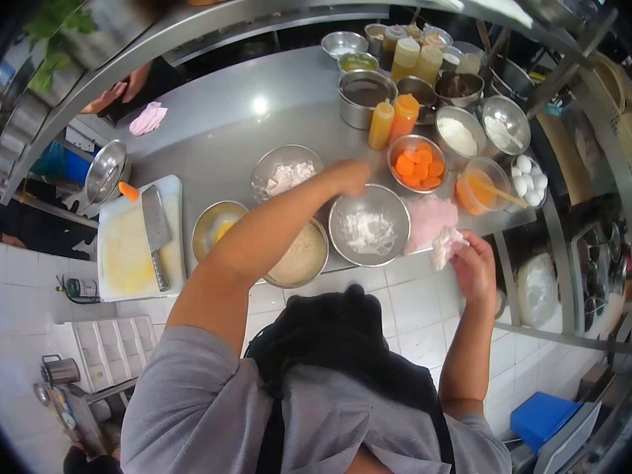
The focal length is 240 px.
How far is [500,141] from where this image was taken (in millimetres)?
516

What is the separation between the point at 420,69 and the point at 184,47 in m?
1.546

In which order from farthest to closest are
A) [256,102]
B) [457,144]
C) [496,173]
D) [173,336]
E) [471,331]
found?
[256,102]
[457,144]
[496,173]
[471,331]
[173,336]

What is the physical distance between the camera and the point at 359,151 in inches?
28.62

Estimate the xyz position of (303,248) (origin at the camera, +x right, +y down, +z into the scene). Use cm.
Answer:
(-2.6, 2.4, 50.7)

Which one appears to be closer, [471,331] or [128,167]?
[471,331]

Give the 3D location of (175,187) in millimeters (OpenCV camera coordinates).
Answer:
(-401, -140, 601)

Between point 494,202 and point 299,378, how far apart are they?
65.5 cm

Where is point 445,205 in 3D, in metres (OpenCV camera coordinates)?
(0.319, -0.076, 0.537)

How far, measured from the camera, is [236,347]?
0.773 feet

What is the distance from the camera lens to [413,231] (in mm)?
536

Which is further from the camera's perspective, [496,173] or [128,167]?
[128,167]

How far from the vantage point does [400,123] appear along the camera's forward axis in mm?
499

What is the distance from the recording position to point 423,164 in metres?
0.549

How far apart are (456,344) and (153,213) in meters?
0.805

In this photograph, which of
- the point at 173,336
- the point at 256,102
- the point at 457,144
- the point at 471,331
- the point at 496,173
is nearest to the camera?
the point at 173,336

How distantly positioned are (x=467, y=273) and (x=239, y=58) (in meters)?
2.235

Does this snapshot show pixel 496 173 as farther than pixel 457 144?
No

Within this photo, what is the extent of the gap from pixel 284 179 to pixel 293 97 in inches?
12.98

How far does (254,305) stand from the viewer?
1359 millimetres

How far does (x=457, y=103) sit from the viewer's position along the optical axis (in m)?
0.504

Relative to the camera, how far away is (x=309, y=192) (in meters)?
0.379

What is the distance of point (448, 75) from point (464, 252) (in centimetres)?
52.9
